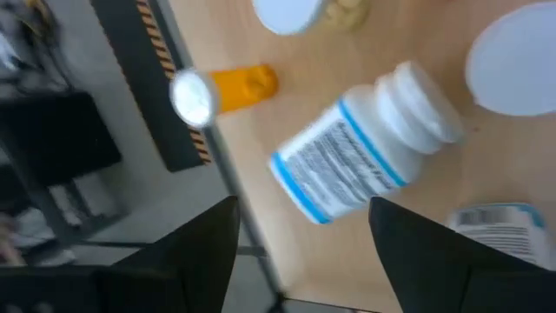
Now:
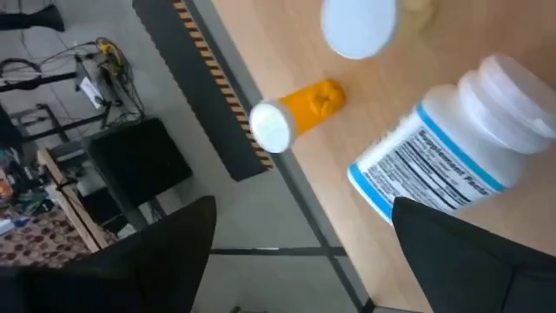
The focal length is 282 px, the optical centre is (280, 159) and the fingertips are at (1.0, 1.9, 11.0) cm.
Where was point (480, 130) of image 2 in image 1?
[390, 129]
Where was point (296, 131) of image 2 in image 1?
[220, 106]
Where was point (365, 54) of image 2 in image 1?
[290, 30]
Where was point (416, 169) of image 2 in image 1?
[332, 161]
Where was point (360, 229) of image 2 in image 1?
[280, 220]
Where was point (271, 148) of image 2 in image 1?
[193, 121]
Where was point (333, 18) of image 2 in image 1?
out of view
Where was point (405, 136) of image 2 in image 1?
[324, 128]
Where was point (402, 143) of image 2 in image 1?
[321, 134]
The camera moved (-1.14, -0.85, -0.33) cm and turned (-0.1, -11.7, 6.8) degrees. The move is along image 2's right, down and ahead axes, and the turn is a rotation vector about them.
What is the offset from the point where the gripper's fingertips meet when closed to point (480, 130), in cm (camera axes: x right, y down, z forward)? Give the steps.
In image 1: (390, 129)
Lens distortion: small
With the camera's turn undone = (390, 129) rotated by (0.1, 11.7, -6.8) degrees = (458, 107)
Disparity in y = 107 - 130 = -23 px
Pixels from centre = 107 - 159 = -52 px
Depth = (focal length * move down - pixels from centre * move ahead) / disparity = (282 * (-0.85) - (-52) * (-0.33)) / (-23) = (-239.7 - 17.16) / (-23) = -256.86 / (-23) = 11.2 cm
Right of the camera ~ 8.1 cm
Down from the camera ~ -1.1 cm
From the fingertips = (right, down, depth) - fingertips = (8.1, -1.1, 11.2) - (1.0, 1.9, 11.0) = (7.1, -3.0, 0.2) cm
Is that point where the fingertips would close? no
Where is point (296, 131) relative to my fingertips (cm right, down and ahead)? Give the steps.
In image 1: (220, 106)
Lens distortion: small
With the camera's turn undone = (220, 106) rotated by (0.1, 11.7, -6.8) degrees = (273, 111)
Disparity in x = 273 - 296 = -23 px
Pixels from centre = 273 - 280 = -7 px
Depth = (focal length * move right - pixels from centre * move ahead) / disparity = (282 * (-1.14) - (-7) * (-0.33)) / (-23) = (-321.48 - 2.31) / (-23) = -323.79 / (-23) = 14.1 cm
Right of the camera = (x - centre x) * depth / focal length = (296 - 280) * 14.1 / 282 = 0.8 cm
Down from the camera = (y - centre y) * depth / focal length = (131 - 159) * 14.1 / 282 = -1.4 cm
From the fingertips = (right, down, depth) - fingertips = (0.8, -1.4, 14.1) - (1.0, 1.9, 11.0) = (-0.2, -3.3, 3.1) cm
Is that point where the fingertips would close? no
